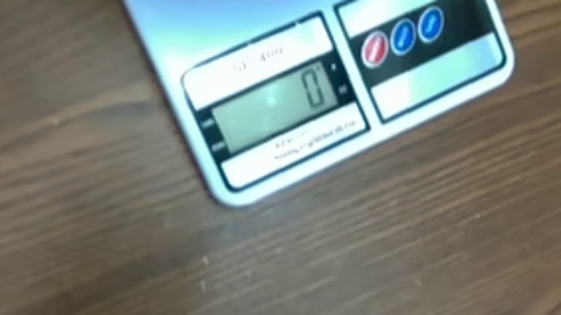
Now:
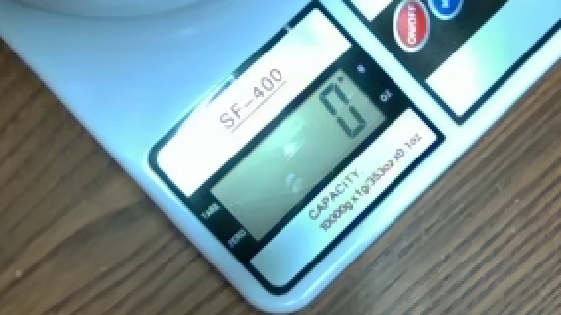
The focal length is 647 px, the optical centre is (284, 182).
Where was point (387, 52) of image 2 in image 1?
[353, 62]
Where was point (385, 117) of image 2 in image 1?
[337, 103]
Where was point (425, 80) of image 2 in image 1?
[370, 88]
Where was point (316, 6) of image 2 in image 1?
[318, 15]
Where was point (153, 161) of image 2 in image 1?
[182, 78]
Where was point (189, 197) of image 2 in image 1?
[196, 109]
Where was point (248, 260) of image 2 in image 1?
[220, 163]
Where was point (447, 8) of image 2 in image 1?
[400, 47]
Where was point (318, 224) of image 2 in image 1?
[273, 155]
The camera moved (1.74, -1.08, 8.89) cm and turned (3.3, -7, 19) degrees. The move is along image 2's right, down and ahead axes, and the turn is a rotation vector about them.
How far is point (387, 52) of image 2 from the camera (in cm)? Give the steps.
Match in image 1: (353, 62)
Lens distortion: small
With the camera's turn undone = (353, 62) rotated by (-3.3, 7, -19) degrees = (394, 69)
Parallax in y = 69 - 52 = 17 px
Pixels from centre = 69 - 182 = -113 px
Depth = (focal length · move down - pixels from centre · move ahead) / parallax = (647 · (-1.08) - (-113) · 8.89) / 17 = (-698.76 - (-1004.57)) / 17 = 305.81 / 17 = 18.0 cm
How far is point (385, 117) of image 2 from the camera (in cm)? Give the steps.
Match in image 1: (337, 103)
Lens distortion: small
With the camera's turn undone = (337, 103) rotated by (-3.3, 7, -19) degrees = (393, 113)
Parallax in x = 393 - 385 = 8 px, too small to triangulate
Estimated depth ≈ 18.6 cm
